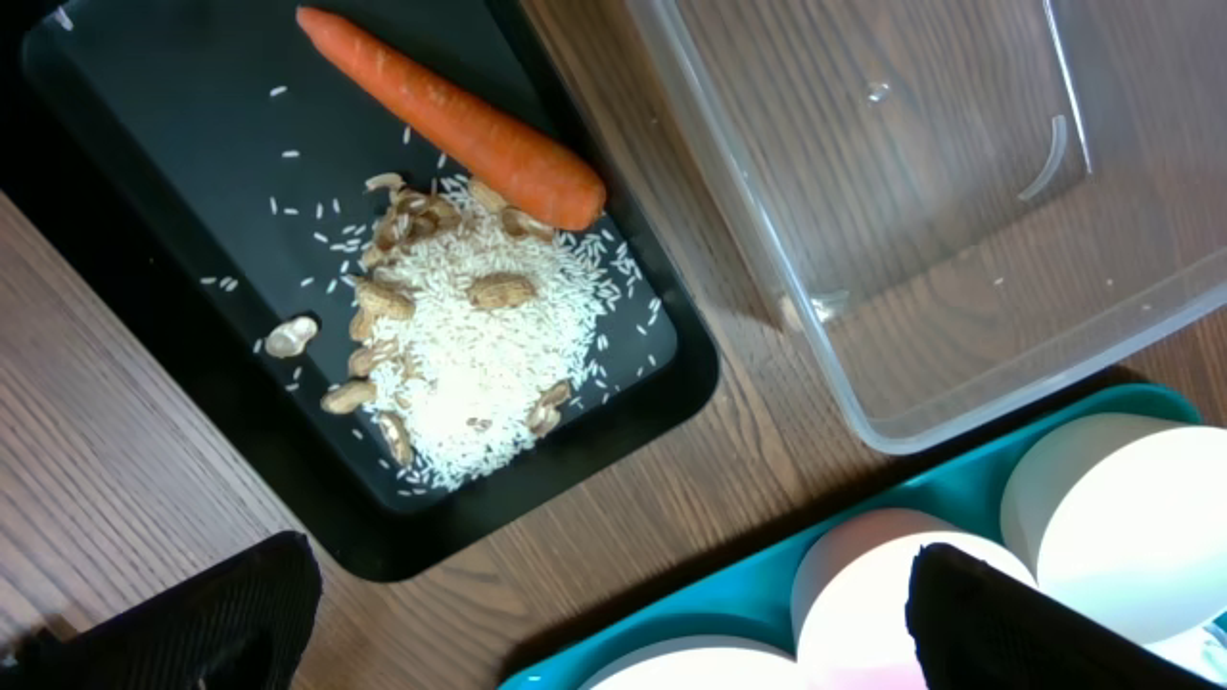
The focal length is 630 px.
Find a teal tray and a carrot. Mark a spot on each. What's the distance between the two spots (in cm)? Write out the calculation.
Teal tray: at (735, 604), depth ≈ 33.5 cm
Carrot: at (509, 154), depth ≈ 23.5 cm
Gap across the image ≈ 23.7 cm
Depth gap = 33.5 - 23.5 = 10.0 cm
Distance = sqrt(gap across the image^2 + depth gap^2) = sqrt(23.7^2 + 10.0^2) = 25.7 cm
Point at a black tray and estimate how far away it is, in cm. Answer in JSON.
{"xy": [160, 73], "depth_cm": 24.2}
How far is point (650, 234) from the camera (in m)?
0.266
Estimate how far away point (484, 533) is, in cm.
28.4
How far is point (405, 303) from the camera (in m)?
0.257
